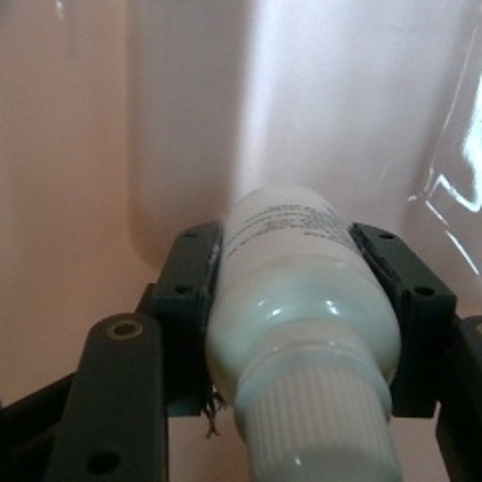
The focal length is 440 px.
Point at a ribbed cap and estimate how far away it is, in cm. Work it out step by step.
Location: (314, 424)
Endpoints: (239, 417), (386, 417)
Size in pixels = 386 − 239 = 147 px
Actual size ≈ 2.0 cm
Depth = focal length × actual size / size in pixels = 440 × 2.0 / 147 = 6.0 cm
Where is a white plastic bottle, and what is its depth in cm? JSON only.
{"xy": [304, 336], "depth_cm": 6.5}
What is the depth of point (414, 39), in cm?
12.2
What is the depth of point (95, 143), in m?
0.137
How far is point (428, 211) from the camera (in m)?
0.145
